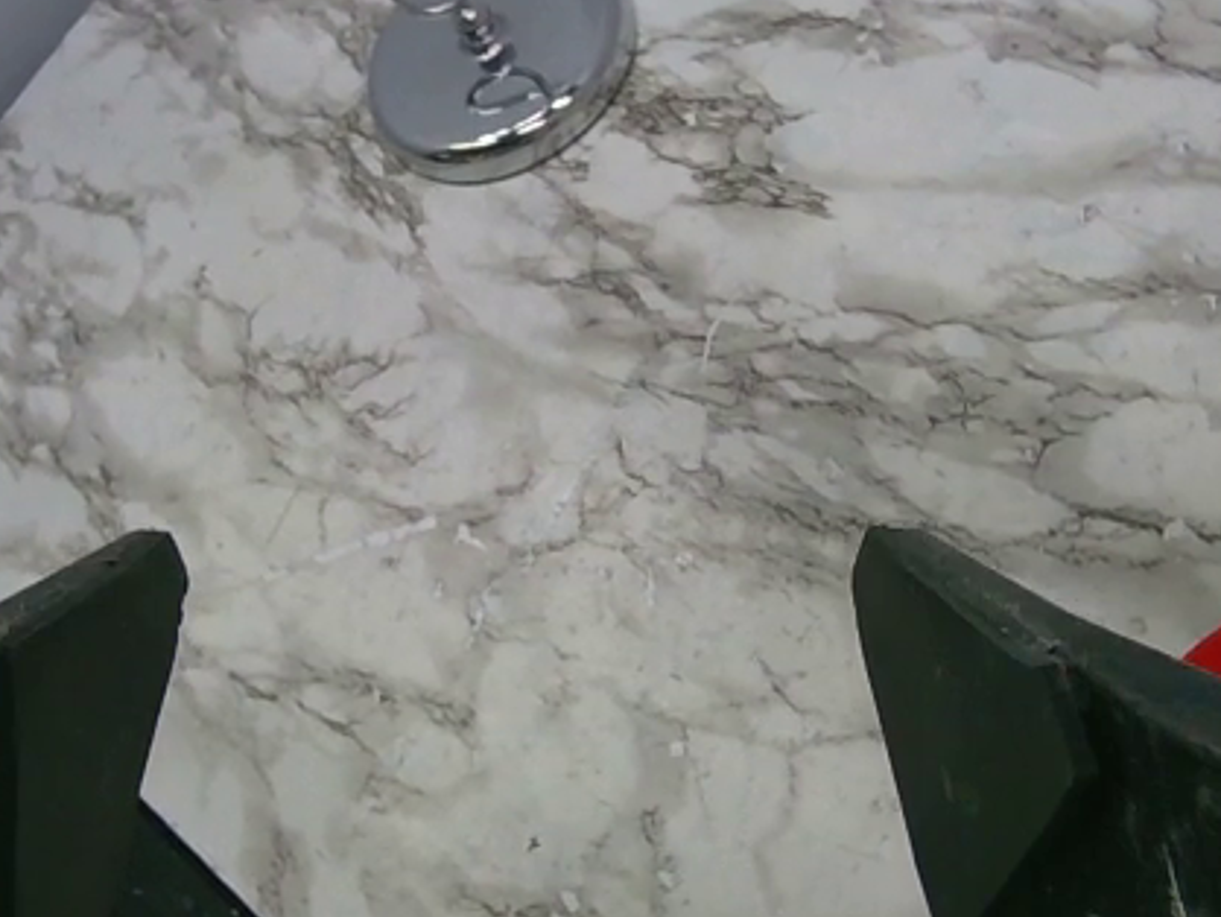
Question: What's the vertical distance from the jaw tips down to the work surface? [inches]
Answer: 11.7 inches

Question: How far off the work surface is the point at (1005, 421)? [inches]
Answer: 0.0 inches

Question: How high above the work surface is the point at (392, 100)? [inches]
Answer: 0.6 inches

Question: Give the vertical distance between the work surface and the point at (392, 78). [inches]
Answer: 0.6 inches

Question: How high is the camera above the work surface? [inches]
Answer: 16.9 inches

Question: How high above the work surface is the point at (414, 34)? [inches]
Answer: 0.7 inches

